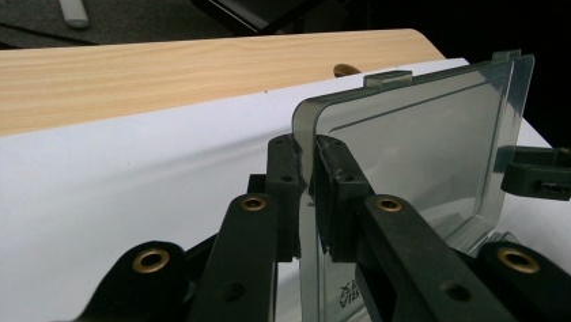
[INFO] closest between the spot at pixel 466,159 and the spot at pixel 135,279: The spot at pixel 135,279
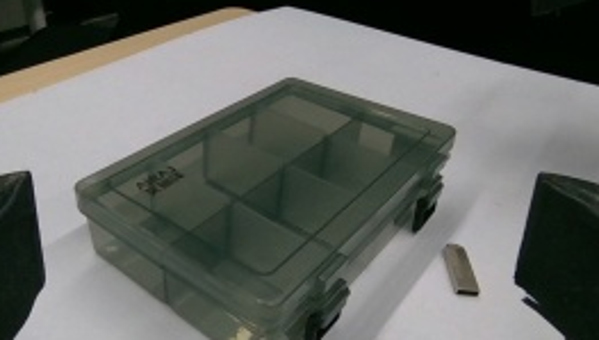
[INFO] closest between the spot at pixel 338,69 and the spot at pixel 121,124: The spot at pixel 121,124
